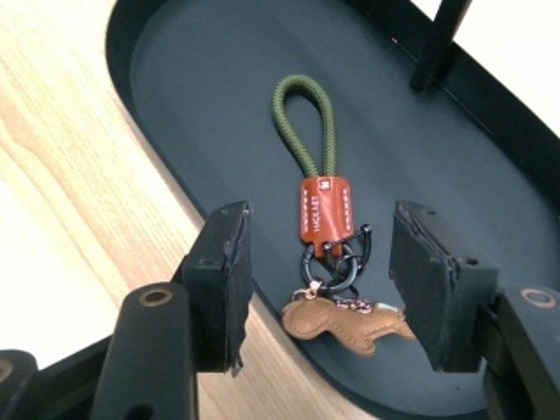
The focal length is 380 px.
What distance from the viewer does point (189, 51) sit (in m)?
0.232

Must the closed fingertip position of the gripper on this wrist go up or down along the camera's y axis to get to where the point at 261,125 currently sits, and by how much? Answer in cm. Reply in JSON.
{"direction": "up", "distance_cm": 5.4}

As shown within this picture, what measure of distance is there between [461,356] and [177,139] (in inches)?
7.20

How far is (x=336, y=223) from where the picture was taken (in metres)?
0.183

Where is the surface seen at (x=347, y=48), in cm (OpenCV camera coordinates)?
(4.0, -9.7, 22.5)

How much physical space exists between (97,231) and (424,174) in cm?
17.5

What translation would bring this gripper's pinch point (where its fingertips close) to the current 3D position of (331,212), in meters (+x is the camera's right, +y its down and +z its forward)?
(0.013, -0.005, 0.072)

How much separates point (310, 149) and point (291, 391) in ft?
0.399

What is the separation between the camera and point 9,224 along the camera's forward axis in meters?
0.206

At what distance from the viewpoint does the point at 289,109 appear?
0.708ft

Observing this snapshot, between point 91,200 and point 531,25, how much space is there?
275 mm

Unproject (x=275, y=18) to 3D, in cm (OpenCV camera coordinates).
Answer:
(-0.3, -11.9, 23.5)

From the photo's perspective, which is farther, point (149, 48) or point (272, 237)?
point (149, 48)

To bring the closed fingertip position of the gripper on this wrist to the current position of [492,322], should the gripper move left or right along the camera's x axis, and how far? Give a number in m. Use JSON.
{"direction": "right", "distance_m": 0.027}

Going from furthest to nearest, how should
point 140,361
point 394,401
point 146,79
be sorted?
point 146,79, point 394,401, point 140,361

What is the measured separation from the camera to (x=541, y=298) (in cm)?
6.5

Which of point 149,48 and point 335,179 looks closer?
point 335,179

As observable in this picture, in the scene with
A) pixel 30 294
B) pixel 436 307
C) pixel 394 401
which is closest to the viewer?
pixel 436 307

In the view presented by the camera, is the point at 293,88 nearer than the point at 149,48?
Yes

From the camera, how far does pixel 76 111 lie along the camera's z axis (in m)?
0.225

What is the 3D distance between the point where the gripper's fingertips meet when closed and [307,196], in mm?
79

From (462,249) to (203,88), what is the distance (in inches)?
7.37

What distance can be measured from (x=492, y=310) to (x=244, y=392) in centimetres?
13.6

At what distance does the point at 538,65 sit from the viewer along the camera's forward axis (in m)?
0.216

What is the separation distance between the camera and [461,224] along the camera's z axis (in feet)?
0.624

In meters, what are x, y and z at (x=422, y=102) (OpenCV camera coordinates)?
(0.080, -0.061, 0.212)

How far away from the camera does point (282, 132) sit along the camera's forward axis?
207 mm
